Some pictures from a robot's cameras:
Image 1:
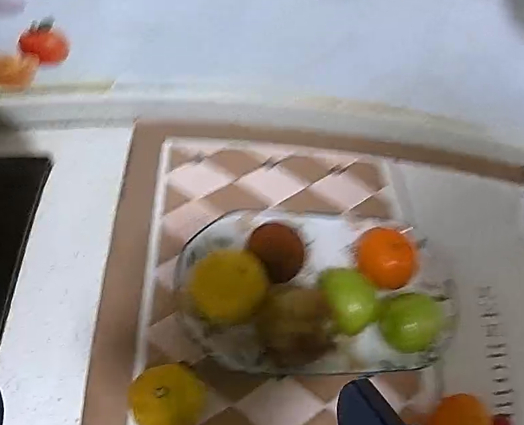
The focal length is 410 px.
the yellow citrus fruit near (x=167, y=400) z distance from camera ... 0.26 m
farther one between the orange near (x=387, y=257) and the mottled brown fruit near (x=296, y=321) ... The orange
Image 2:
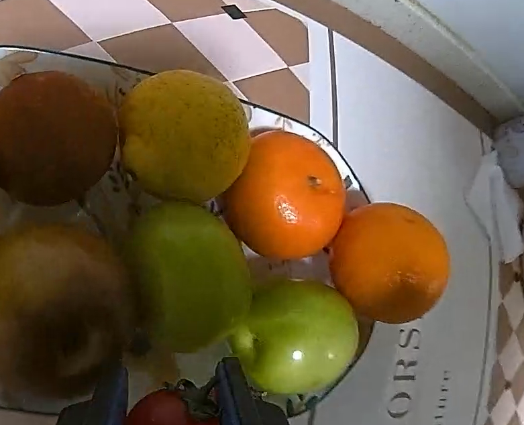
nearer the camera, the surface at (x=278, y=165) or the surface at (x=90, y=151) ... The surface at (x=90, y=151)
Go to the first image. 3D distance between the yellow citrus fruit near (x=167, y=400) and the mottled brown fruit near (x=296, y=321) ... 0.11 m
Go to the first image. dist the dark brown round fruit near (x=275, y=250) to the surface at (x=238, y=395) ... 0.13 m
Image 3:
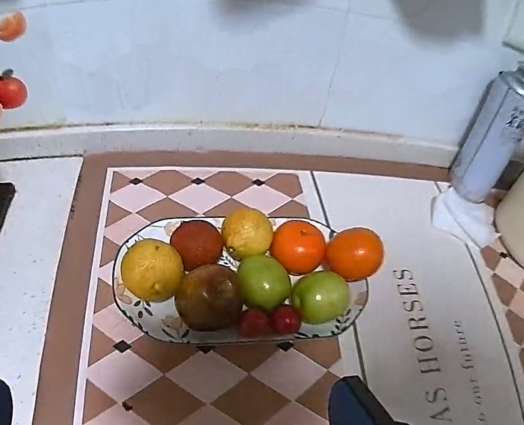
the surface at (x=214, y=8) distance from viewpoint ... 0.45 m
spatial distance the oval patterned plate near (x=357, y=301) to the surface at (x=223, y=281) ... 0.16 m
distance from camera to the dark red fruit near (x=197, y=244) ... 0.42 m
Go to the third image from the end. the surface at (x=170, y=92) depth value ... 0.48 m
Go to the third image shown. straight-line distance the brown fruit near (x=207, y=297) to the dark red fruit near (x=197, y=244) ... 0.07 m
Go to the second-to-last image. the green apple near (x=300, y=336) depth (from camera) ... 0.17 m
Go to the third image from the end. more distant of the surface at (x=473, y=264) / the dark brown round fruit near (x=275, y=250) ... The surface at (x=473, y=264)
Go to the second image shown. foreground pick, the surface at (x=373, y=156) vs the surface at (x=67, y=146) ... The surface at (x=67, y=146)
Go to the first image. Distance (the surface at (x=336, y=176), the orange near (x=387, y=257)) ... 0.15 m
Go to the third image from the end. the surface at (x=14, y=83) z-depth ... 0.43 m
